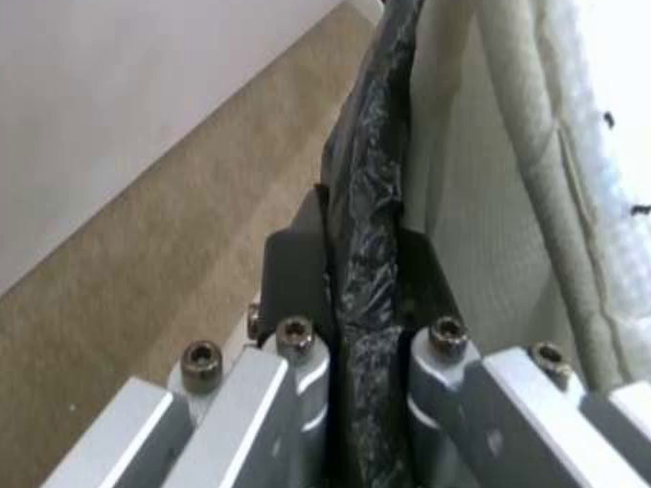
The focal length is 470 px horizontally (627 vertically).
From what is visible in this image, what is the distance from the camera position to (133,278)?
0.562 metres

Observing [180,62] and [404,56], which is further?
[180,62]

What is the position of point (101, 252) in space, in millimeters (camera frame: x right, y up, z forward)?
(-276, -7, 556)

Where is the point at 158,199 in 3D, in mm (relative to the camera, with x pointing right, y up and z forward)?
(-234, 47, 637)

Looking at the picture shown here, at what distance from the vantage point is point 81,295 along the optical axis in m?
0.521

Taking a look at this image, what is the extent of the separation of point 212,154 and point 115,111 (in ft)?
0.844

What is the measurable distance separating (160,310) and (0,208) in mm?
208

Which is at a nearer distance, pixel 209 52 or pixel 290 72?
pixel 209 52

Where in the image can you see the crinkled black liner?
(366, 197)

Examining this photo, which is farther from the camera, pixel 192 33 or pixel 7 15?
pixel 192 33

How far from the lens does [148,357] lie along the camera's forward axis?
20.78 inches

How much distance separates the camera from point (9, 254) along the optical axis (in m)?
0.443

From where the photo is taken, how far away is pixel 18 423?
0.433m

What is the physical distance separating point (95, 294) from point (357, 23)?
3.048 feet

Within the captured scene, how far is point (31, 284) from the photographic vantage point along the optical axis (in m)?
0.495

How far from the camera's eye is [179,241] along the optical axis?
0.624 m

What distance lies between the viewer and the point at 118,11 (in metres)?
0.393

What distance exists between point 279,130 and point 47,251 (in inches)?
17.33
